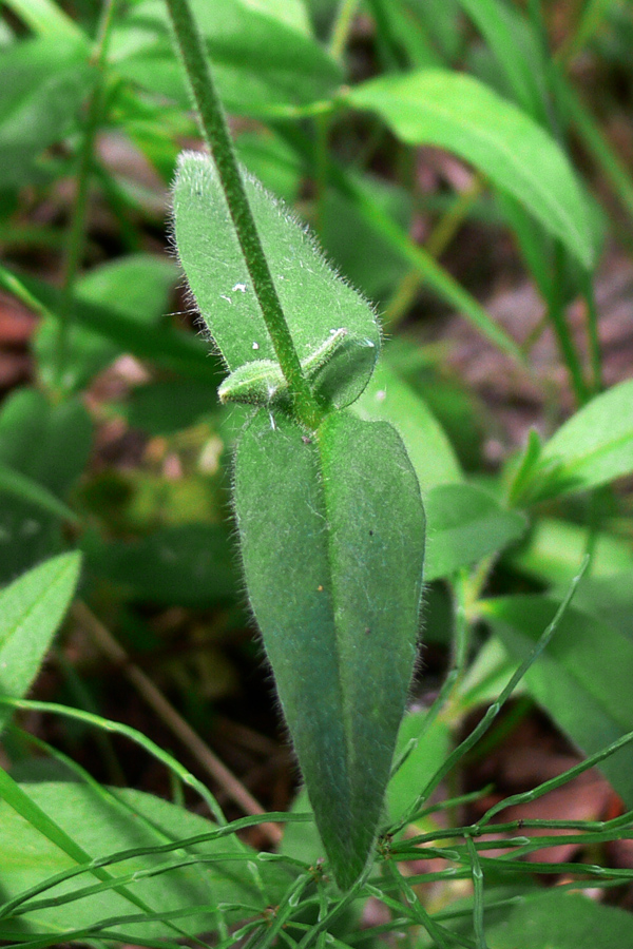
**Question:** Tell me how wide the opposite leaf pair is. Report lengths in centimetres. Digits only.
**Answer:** 2.0

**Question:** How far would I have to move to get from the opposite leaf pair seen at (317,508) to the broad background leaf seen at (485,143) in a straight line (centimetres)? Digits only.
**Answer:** 7.9

